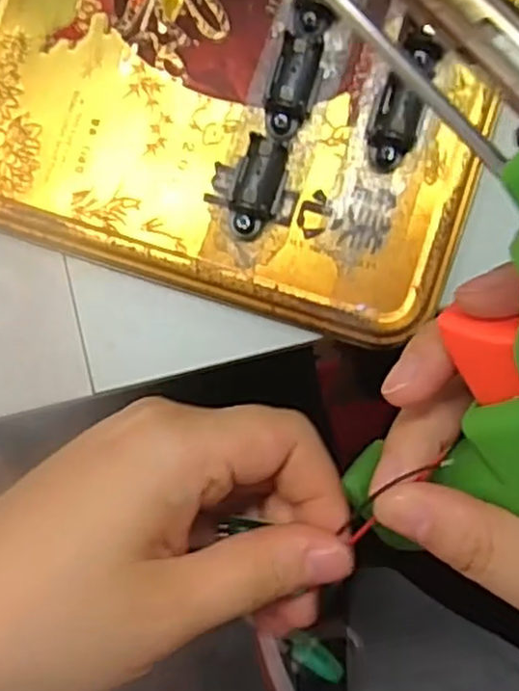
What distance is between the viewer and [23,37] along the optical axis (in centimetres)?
26.4

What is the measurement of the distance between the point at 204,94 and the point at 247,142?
24 mm

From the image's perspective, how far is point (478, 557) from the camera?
180 millimetres

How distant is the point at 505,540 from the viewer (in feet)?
0.58

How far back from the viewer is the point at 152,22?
0.859 ft

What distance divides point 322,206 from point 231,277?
41 mm

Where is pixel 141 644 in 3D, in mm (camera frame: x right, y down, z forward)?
(-27, 67, 170)

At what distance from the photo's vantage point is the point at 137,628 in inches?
6.68

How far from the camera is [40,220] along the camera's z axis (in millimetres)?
264

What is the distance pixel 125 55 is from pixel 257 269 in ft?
0.31

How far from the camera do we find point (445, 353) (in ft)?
0.58

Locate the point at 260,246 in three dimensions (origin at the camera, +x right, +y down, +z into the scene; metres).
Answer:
(0.000, -0.036, 0.258)

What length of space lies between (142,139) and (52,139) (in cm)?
3.4

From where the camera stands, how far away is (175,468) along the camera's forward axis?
17.4 cm

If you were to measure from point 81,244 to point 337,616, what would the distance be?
0.708 ft

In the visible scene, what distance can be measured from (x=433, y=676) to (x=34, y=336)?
0.24 meters

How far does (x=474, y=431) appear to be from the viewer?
18.0 centimetres

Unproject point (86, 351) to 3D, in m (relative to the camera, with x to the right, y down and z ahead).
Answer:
(-0.066, 0.002, 0.276)
